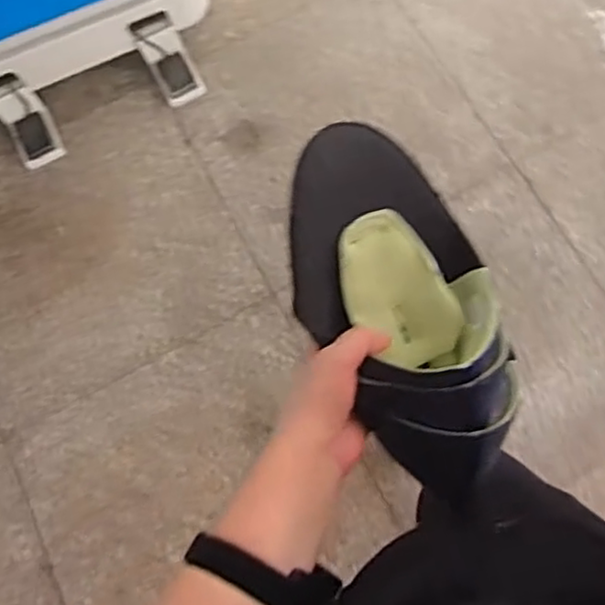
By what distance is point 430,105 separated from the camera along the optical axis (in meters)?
1.542

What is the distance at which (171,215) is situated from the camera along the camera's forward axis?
153.0 cm

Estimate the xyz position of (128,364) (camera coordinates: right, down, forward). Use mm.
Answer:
(-354, 118, 1473)

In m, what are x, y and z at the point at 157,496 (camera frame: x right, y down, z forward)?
(-0.274, 0.361, 1.402)

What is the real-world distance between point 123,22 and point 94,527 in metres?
1.046

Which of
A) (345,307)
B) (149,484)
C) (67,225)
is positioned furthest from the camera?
(67,225)

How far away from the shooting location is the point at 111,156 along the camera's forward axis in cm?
158.3

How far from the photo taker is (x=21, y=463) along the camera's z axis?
4.747 ft

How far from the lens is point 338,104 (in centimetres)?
155.6

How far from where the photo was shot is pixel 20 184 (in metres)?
1.569

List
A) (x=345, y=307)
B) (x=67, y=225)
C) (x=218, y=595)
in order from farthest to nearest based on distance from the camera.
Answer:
(x=67, y=225) > (x=345, y=307) > (x=218, y=595)

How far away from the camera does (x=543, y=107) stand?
60.01 inches

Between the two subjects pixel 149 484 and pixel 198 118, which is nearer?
pixel 149 484

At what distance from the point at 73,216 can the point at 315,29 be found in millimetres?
715

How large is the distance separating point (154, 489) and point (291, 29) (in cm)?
106.5

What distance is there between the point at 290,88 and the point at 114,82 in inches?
16.86

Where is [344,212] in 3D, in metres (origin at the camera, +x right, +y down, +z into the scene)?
(0.032, -0.071, 0.526)

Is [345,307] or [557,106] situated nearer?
[345,307]

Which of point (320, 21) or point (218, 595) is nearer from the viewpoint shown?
point (218, 595)

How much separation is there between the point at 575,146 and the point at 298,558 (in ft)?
4.274

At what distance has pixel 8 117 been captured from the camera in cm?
154.5

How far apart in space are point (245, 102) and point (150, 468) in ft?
2.682

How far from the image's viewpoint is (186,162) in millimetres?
1560
